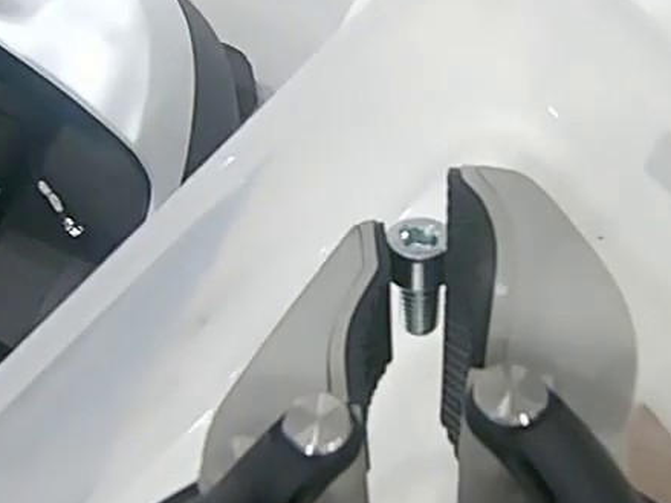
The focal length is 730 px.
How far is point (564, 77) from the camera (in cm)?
23.7
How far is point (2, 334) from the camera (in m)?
0.702
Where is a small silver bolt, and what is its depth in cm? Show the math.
Position in the image: (419, 289)
Edges: (415, 214), (415, 335)
Size in the image = 335 - 214 = 121 px
Actual size ≈ 2.0 cm
Distance from the camera = focal length * actual size / size in the image = 730 * 2.0 / 121 = 12.1 cm
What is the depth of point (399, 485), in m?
0.224
